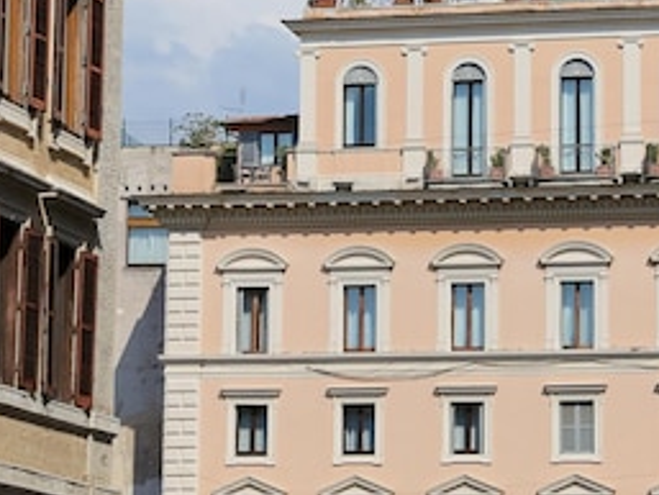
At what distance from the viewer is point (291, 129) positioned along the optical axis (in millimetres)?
74797

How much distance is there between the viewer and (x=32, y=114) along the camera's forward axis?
34898 mm

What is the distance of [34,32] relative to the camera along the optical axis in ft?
114

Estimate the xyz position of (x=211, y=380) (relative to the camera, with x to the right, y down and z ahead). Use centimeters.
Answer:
(-263, 297, 7117)

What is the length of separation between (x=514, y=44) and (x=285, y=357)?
28.3 feet

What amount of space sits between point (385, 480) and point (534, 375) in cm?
397

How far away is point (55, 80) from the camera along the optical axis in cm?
3557

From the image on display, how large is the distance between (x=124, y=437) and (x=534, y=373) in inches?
490

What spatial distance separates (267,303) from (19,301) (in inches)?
1453

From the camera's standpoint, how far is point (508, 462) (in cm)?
6897

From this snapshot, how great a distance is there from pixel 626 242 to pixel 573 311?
192 centimetres

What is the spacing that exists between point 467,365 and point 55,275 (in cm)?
3474

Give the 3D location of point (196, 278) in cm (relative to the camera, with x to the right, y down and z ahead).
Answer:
(-299, 69, 7172)

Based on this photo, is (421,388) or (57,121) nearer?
(57,121)

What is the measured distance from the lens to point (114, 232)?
37.4 meters

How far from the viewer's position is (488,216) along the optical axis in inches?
2763

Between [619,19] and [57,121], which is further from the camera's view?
[619,19]

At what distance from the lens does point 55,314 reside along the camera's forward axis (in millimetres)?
35668

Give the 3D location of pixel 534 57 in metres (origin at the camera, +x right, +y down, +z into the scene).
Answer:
(4.56, -4.22, 70.65)

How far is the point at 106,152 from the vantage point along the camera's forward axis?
1467 inches

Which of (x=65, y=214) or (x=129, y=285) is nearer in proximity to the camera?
(x=65, y=214)
